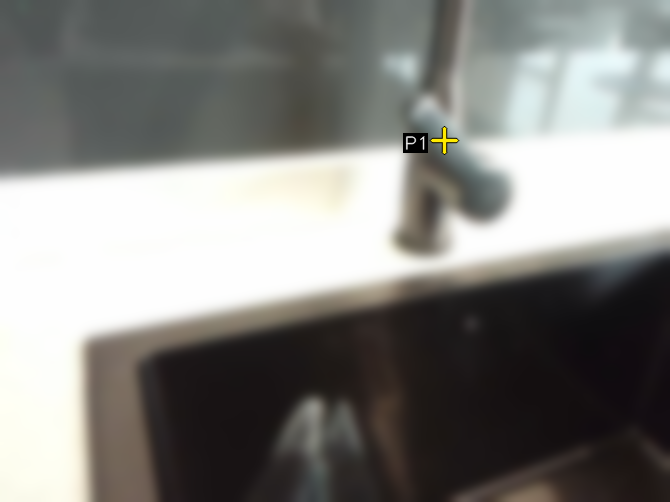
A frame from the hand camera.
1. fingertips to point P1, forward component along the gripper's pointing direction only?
about 26.1 cm
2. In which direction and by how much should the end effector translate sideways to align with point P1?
4.3 cm right
